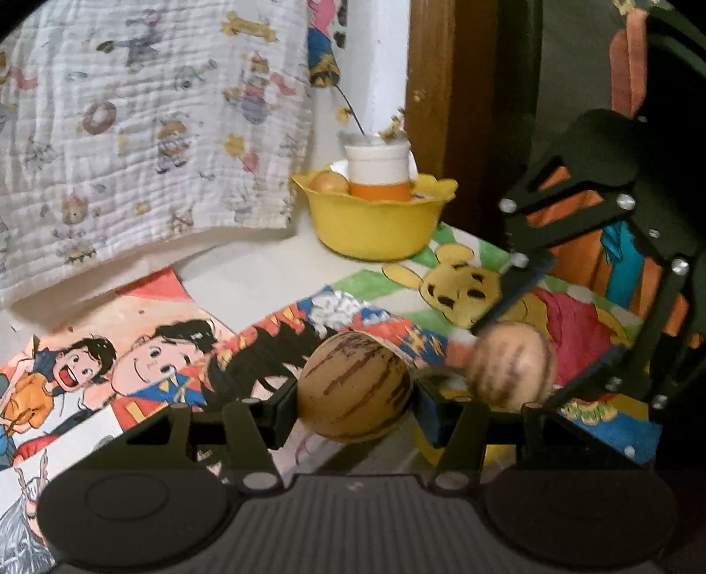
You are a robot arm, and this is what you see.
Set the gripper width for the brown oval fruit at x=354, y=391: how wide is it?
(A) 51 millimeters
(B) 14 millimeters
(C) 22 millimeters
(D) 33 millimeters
A
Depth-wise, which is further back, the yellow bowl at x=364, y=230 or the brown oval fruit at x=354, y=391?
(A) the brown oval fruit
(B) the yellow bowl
B
